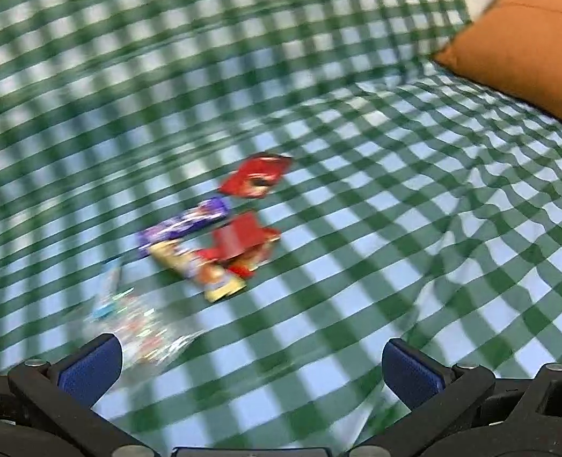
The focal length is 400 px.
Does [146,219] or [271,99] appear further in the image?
[271,99]

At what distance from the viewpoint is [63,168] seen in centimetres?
58.5

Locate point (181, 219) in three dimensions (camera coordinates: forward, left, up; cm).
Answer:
(48.9, 12.4, 1.1)

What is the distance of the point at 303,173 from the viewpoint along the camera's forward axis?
1.782 feet

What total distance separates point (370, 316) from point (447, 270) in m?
0.090

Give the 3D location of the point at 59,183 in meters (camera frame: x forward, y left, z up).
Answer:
(0.588, 0.363, 0.078)

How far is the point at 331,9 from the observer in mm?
653

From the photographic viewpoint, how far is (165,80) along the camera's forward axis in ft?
1.979

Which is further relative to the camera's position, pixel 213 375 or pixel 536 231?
pixel 536 231

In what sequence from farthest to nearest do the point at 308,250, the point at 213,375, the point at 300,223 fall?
the point at 300,223
the point at 308,250
the point at 213,375

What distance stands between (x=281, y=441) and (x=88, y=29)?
2.059 feet

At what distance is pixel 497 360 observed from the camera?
0.276m

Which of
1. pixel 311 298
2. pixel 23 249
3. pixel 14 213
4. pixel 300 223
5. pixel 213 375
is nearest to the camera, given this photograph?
pixel 213 375

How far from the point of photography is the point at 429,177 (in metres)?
0.487

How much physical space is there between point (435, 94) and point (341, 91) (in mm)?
174

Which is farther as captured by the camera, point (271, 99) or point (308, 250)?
point (271, 99)

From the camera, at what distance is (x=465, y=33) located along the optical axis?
73.0 cm

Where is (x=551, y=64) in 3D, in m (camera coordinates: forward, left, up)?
(0.557, -0.490, 0.297)

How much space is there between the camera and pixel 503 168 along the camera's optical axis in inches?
18.46

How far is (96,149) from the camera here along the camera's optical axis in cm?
59.7

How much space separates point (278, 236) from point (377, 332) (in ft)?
0.553

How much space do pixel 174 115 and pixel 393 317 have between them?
481 mm

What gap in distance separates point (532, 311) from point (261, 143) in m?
0.461
